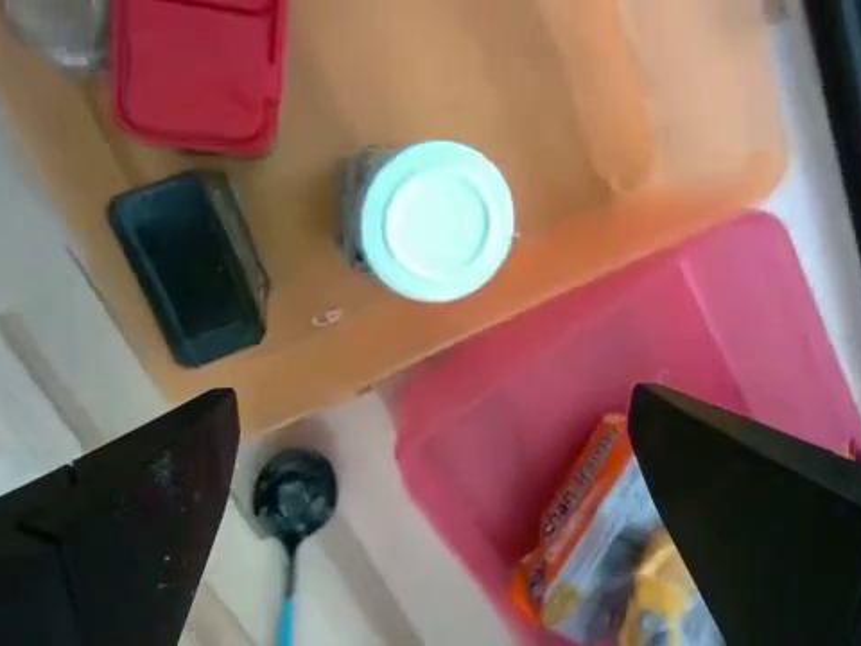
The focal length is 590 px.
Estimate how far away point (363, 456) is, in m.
0.295
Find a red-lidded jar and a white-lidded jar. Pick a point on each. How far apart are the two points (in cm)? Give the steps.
Red-lidded jar: at (200, 72), depth ≈ 16.7 cm
White-lidded jar: at (438, 219), depth ≈ 16.3 cm
Gap in the image plane ≈ 8.1 cm
Depth gap = 16.7 − 16.3 = 0.4 cm
Distance = √(gap in the image plane² + depth gap²) = √(8.1² + 0.4²) = 8.1 cm
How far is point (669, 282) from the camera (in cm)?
30.2
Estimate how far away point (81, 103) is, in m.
0.237
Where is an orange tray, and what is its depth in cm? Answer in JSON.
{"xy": [612, 108], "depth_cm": 27.6}
